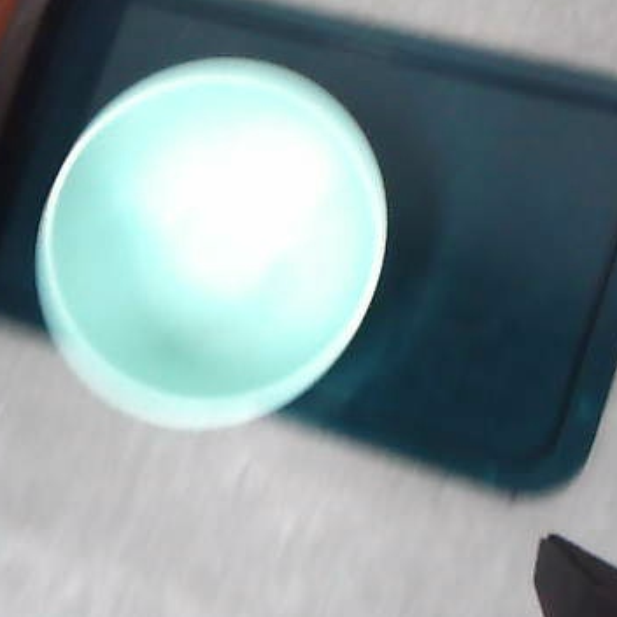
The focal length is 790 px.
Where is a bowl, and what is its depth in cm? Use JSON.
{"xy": [214, 225], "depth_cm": 31.6}
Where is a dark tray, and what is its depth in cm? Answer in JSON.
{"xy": [530, 172], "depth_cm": 30.6}
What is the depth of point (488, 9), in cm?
32.1
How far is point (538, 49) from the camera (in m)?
0.315
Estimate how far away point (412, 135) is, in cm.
31.7
